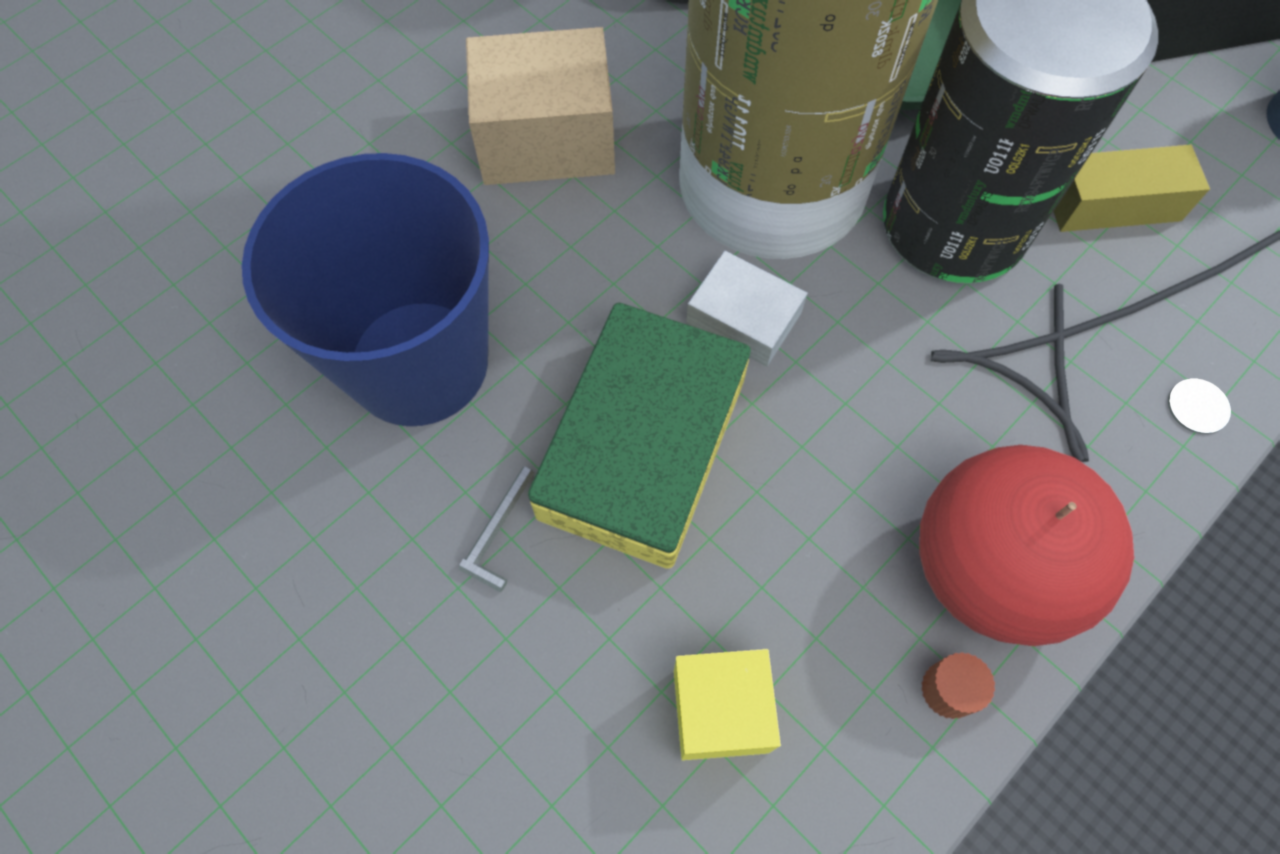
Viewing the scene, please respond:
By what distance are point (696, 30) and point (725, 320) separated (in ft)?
0.366

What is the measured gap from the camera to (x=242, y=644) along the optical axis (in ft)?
1.166

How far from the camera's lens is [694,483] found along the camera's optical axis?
0.350 meters

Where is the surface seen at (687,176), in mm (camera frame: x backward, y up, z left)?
(-415, 110, -21)

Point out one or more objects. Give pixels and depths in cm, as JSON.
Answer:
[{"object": "block", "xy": [1133, 189], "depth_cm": 40.8}, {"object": "cap", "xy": [958, 686], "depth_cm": 33.0}]

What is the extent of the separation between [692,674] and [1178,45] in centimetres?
39.0

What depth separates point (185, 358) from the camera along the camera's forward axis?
0.403 meters

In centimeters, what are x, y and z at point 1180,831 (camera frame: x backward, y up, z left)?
(-106.2, -45.5, -60.8)

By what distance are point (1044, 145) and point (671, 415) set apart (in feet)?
0.534

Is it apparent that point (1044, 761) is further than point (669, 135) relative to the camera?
Yes

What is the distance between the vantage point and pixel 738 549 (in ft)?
1.212

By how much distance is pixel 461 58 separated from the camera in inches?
18.49

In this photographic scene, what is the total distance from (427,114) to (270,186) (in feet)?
0.266

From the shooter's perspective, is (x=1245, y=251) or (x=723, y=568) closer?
(x=723, y=568)

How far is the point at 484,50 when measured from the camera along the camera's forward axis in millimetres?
415

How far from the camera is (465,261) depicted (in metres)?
0.368

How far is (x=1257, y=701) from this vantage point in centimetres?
111.8

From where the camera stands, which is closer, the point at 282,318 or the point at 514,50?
the point at 282,318
